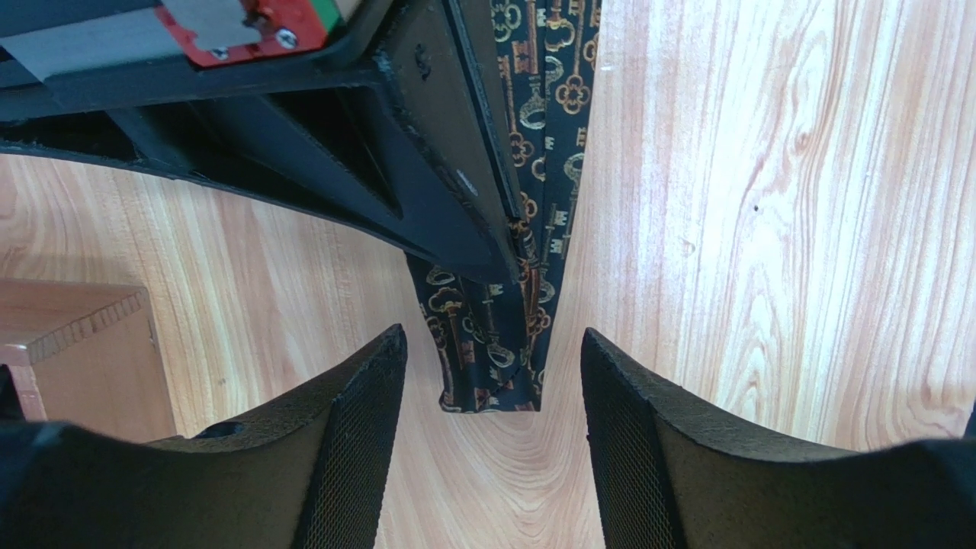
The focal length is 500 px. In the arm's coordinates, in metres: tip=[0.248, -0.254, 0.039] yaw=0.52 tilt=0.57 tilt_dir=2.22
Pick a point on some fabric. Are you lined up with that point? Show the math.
Fabric: at (489, 319)
Going straight down, the gripper lands at: (496, 322)
Gap right in the picture ≈ -0.002 m
Gap up in the picture ≈ 0.001 m
Picture right, in the arm's axes = (cos(yaw), sin(yaw)) = (cos(0.52), sin(0.52)) = (0.868, 0.497)
Picture up, in the arm's axes = (-sin(yaw), cos(yaw)) = (-0.497, 0.868)
Move = gap right × picture right + gap up × picture up = -0.002 × (0.868, 0.497) + 0.001 × (-0.497, 0.868) = (-0.002, 0.000) m
Target = tip + move = (0.248, -0.254) + (-0.002, 0.000) = (0.246, -0.254) m
Distance to move = √((-0.002)² + 0.000²) = 0.002 m
Lined up (within 0.02 m)? 0.002 < 0.02, so yes
